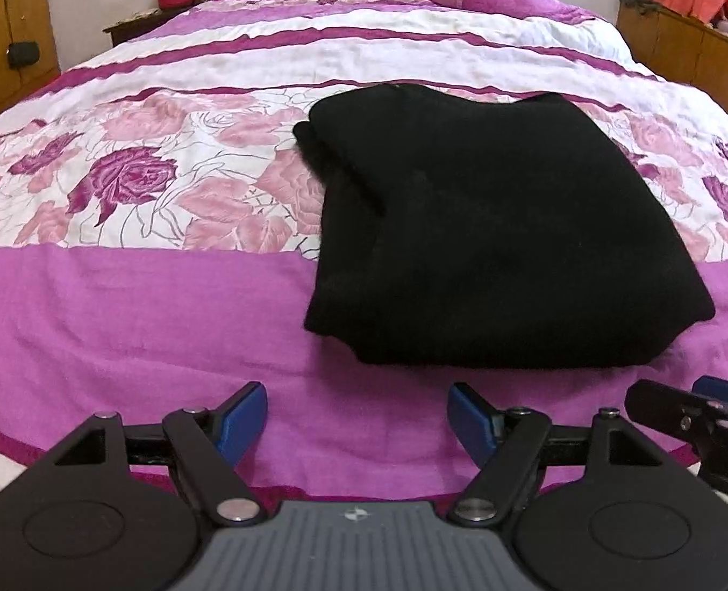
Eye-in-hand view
Where along the depth axis is the spot at pixel (x=569, y=336), counting from the camera, in centimeters? Leave out the unit. 14.6
What's the length of the vector from the spot at pixel (x=133, y=394) to the black garment near (x=483, y=228), in centimeters? Leave out the unit. 16.3
Okay, how far behind the black garment near (x=483, y=228) does the spot at pixel (x=644, y=157) sit, in centimeters? Leave out the unit. 16.0
What's the depth of the spot at pixel (x=208, y=351) in this frame, in centimeters? Leave out the unit. 16.5
If I'm looking through this camera, how far away is the spot at pixel (x=263, y=381), in centimeters? Leave out the unit. 16.2
Find the real distance, not the image one, between the spot at pixel (x=569, y=336) and the spot at pixel (x=276, y=2). [centimeters] Leave out the unit. 156.7
Work out how far the spot at pixel (x=447, y=341) is from the camera's viewpoint. [centimeters] Leave out the unit. 14.5
Which is closest to the camera between the spot at pixel (x=276, y=2) and the spot at pixel (x=133, y=394)? spot at pixel (x=133, y=394)
